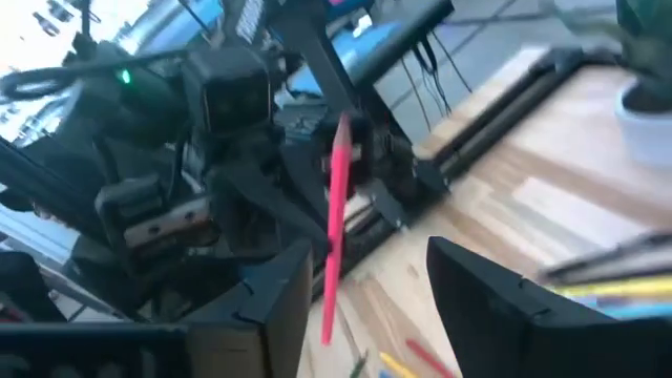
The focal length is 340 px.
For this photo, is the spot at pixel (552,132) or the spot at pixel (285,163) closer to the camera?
The spot at pixel (285,163), by the look of it.
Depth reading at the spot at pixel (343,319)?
Around 536 millimetres.
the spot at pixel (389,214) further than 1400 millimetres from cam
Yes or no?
No
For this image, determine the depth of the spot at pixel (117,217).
Looks like 179 millimetres.
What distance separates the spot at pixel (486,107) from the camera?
About 663 millimetres from the camera.
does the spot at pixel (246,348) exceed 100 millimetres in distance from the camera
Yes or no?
No
